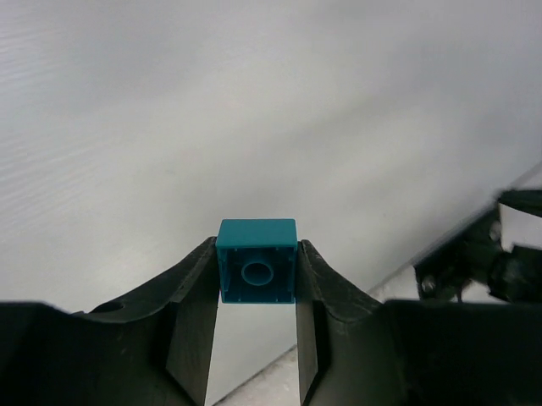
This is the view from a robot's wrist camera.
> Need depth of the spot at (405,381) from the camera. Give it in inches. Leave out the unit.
1.4
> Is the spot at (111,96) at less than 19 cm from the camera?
No
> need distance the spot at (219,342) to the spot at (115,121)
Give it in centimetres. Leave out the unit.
24.4
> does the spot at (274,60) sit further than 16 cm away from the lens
Yes
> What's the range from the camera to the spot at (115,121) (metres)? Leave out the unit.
0.257
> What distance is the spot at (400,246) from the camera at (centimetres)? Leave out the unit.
45.4
